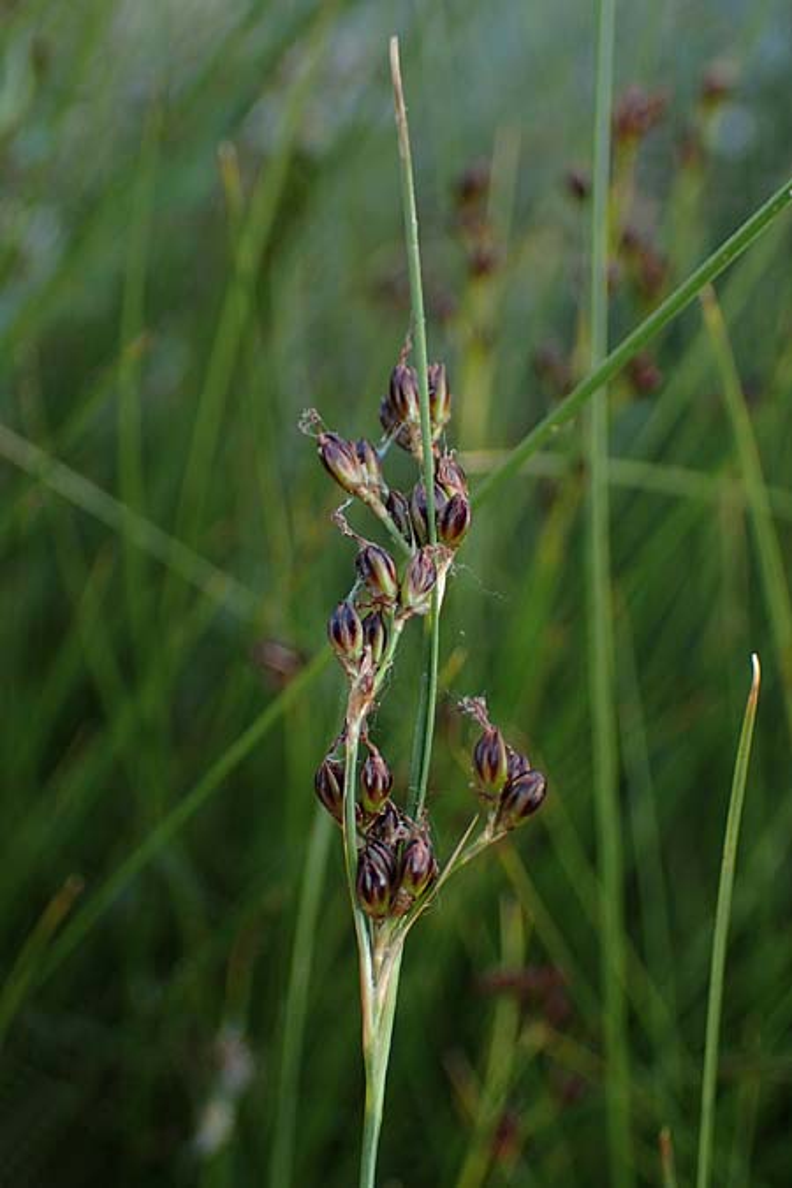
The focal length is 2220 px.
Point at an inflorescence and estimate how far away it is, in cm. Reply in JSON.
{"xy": [375, 646], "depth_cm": 11.9}
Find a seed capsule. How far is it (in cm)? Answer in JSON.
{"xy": [375, 879], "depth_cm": 11.4}
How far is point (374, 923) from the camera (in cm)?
11.6
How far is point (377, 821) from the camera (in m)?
0.12
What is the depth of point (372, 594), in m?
0.12
